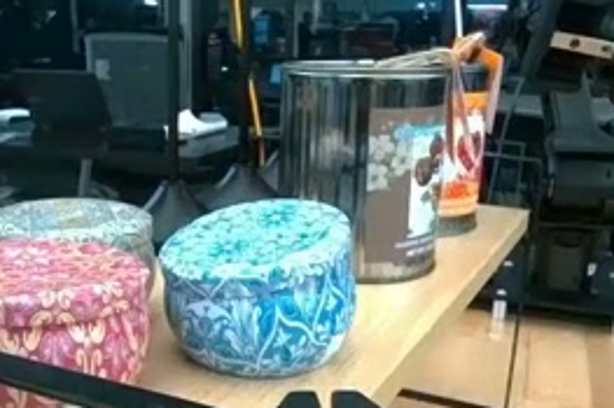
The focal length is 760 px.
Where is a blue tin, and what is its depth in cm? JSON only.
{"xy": [255, 264], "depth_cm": 22.3}
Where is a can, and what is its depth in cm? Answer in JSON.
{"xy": [360, 110], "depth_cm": 31.1}
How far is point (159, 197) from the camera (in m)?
0.39
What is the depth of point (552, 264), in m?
0.72
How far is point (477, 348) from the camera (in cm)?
65.2
